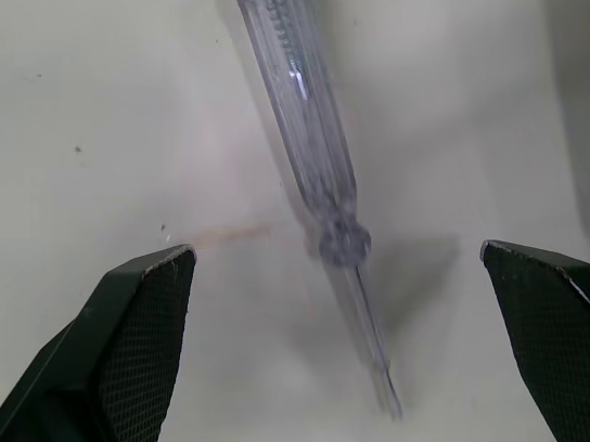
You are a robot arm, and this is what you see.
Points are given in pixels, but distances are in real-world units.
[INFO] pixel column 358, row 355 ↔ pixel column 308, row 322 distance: 1.8 cm
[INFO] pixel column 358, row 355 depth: 11.8 cm
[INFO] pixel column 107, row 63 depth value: 9.2 cm
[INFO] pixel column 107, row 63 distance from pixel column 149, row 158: 2.2 cm
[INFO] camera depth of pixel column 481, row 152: 9.8 cm
